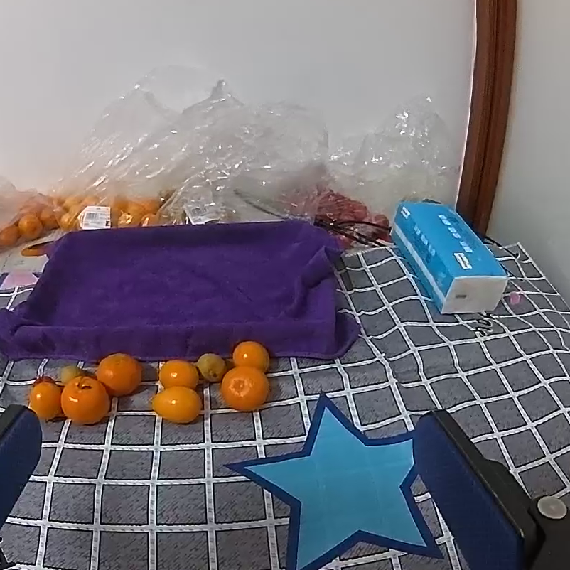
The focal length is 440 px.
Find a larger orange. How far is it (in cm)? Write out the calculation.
Pixel: (244, 390)
Opposite edges: (220, 388), (269, 388)
Size in pixels = 269 - 220 = 49 px
True size ≈ 4.1 cm
Depth = focal length × true size / size in pixels = 440 × 4.1 / 49 = 36.8 cm
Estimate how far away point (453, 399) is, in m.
0.356
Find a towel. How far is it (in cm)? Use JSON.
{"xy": [169, 291], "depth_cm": 51.7}
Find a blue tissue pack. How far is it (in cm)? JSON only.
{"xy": [453, 265], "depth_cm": 43.3}
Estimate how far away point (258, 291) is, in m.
0.506
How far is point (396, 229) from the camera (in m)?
0.550
